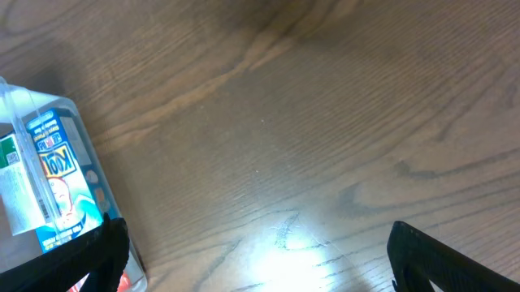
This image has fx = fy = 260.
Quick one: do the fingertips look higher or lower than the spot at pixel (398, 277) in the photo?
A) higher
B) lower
A)

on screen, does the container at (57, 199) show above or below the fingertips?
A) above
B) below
A)

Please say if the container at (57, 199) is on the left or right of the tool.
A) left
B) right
A)

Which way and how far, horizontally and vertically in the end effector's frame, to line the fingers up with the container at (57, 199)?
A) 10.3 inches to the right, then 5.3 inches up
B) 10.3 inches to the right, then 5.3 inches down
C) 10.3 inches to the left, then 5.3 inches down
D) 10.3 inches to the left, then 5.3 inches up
C)

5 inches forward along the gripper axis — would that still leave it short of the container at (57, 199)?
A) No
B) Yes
B)

